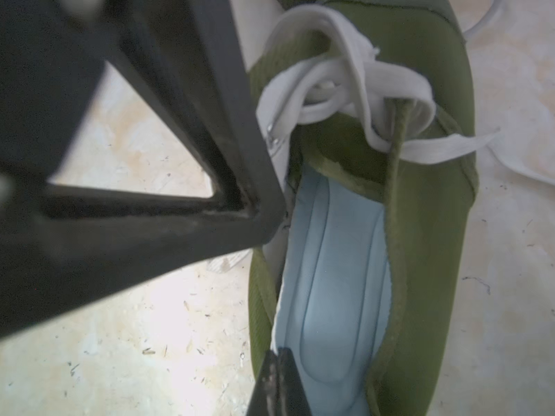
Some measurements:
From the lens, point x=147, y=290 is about six inches away.
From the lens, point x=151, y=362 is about six inches away.
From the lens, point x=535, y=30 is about seven inches away.
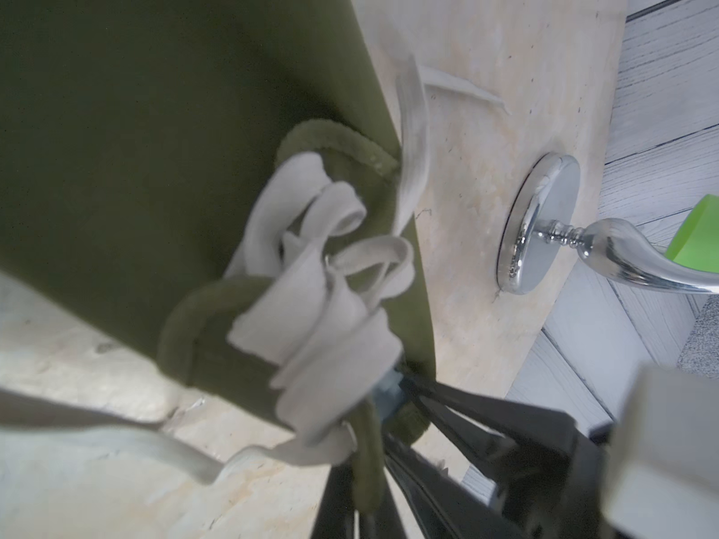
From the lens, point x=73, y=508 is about four inches away.
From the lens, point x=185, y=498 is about five inches away.
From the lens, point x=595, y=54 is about thirteen inches away.
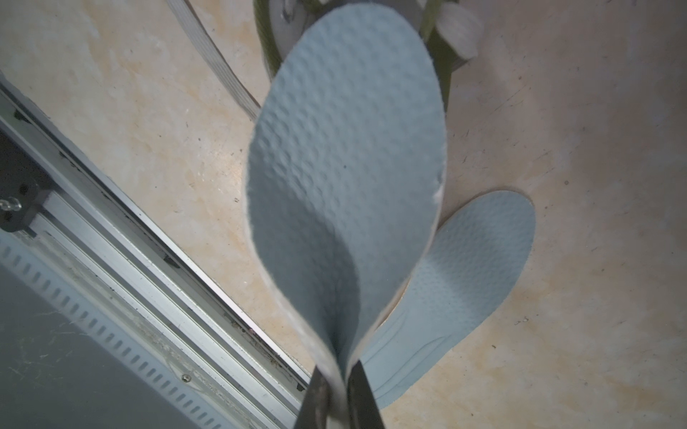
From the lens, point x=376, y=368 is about nine inches away.
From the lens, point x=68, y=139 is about eight inches away.
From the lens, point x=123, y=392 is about eleven inches away.
